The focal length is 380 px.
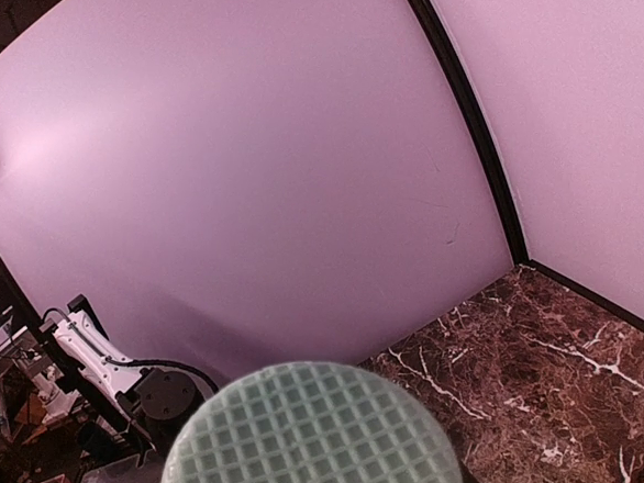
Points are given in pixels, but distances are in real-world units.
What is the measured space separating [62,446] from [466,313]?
2.943 m

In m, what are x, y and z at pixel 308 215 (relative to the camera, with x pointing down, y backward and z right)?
(-0.048, -0.697, -0.025)

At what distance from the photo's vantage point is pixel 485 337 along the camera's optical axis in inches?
24.71

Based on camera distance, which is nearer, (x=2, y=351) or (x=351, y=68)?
(x=351, y=68)

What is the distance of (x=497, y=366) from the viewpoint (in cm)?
55.3

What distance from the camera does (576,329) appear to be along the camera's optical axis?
517 millimetres

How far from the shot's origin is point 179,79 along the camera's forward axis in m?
0.588

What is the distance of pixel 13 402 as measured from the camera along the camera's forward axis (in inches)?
93.52

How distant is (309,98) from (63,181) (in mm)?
491

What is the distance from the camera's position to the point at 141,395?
30.8cm

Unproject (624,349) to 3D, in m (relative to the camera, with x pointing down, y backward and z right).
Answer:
(0.163, -0.425, 0.457)

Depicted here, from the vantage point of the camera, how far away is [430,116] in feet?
2.257

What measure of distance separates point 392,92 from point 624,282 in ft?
1.756

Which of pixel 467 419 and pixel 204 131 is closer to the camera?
pixel 467 419

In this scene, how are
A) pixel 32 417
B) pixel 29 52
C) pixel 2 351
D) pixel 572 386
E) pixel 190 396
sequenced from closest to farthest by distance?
pixel 190 396 → pixel 572 386 → pixel 29 52 → pixel 2 351 → pixel 32 417

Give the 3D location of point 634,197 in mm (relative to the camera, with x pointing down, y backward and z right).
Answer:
(-61, -392, 429)

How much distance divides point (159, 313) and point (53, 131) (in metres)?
0.417

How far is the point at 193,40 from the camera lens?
57.3 cm

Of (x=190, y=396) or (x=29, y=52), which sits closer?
(x=190, y=396)

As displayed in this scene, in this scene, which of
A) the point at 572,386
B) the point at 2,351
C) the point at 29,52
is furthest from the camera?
the point at 2,351

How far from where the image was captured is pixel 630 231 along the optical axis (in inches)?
16.76

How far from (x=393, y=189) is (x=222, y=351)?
476 mm

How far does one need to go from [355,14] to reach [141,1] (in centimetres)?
39.7
